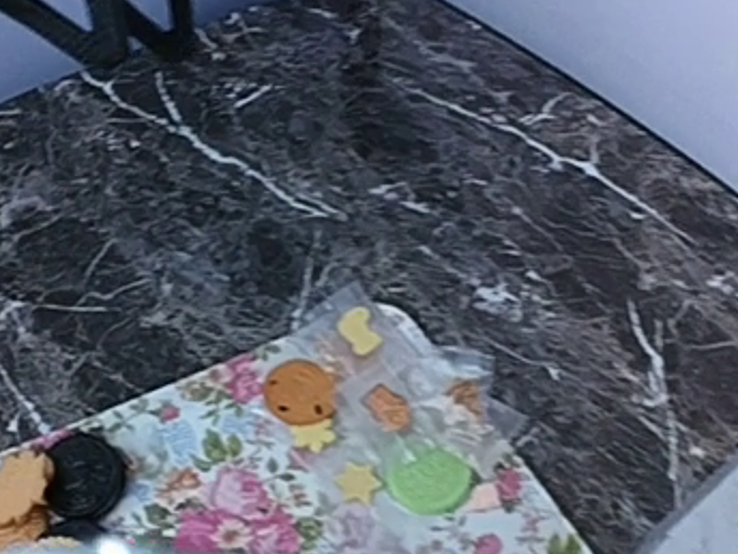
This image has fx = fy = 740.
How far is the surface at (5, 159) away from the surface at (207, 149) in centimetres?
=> 16.0
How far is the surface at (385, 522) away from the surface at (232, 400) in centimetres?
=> 10.8
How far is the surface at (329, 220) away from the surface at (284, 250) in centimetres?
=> 4.1
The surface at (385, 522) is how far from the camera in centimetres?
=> 35.3
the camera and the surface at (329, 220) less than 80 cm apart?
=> Yep
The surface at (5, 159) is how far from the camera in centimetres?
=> 51.3
